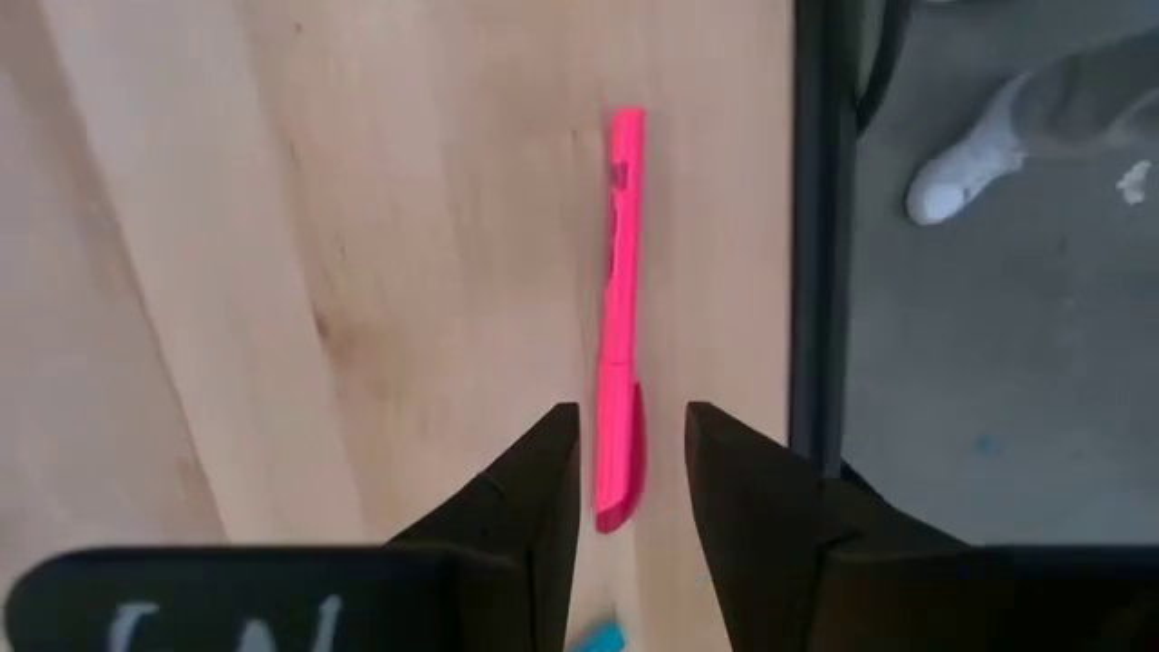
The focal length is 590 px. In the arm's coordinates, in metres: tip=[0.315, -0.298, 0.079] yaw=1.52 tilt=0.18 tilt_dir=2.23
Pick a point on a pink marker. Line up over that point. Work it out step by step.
Pink marker: pixel (618, 386)
Where the gripper would land: (579, 331)
Offset right in the image ≈ 0.012 m
Offset up in the image ≈ -0.017 m
Image right, in the arm's axes = (cos(yaw), sin(yaw)) = (cos(1.52), sin(1.52)) = (0.051, 0.999)
Image up, in the arm's axes = (-sin(yaw), cos(yaw)) = (-0.999, 0.051)
Move = offset right × image right + offset up × image up = 0.012 × (0.051, 0.999) + (-0.017) × (-0.999, 0.051) = (0.018, 0.011) m
New position = tip + move = (0.315, -0.298) + (0.018, 0.011) = (0.333, -0.287) m
Distance to move = √(0.018² + 0.011²) = 0.021 m
Already lined up (within 0.02 m)? 0.021 ≥ 0.02, so no
